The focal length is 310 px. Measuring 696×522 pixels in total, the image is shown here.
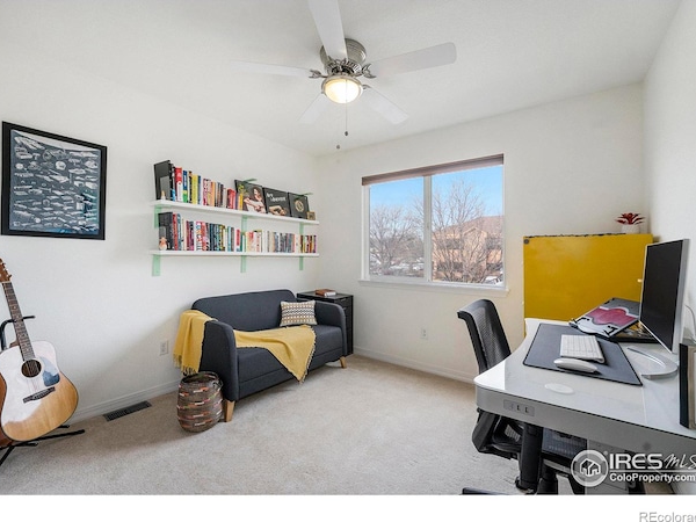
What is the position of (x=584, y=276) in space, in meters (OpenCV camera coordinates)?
(1.64, 0.11, 2.22)

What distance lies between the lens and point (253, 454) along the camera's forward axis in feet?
6.08

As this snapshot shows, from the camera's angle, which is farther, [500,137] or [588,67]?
[500,137]

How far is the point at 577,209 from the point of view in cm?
256

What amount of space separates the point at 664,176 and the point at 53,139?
382 cm

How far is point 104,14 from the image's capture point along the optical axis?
168 centimetres

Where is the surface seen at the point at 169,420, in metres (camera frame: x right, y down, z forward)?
(-1.27, 1.14, 2.22)

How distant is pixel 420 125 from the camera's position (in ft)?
10.3

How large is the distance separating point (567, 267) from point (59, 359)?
142 inches

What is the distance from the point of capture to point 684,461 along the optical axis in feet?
2.63

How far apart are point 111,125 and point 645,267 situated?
11.4ft

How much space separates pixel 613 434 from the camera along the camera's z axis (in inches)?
33.3

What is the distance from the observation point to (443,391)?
9.06 ft

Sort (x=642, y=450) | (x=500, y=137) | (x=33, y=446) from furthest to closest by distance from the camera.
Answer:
(x=500, y=137)
(x=33, y=446)
(x=642, y=450)

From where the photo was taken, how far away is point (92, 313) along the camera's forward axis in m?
2.26

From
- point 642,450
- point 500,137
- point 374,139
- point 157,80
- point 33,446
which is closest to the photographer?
point 642,450

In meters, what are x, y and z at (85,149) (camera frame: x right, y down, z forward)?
(-1.87, -0.80, 2.20)

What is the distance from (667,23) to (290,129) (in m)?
2.77

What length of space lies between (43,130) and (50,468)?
80.7 inches

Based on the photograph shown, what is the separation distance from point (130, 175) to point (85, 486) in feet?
6.76

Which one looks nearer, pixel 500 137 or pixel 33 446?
pixel 33 446

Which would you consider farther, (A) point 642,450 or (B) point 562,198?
(B) point 562,198

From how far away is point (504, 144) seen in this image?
288cm
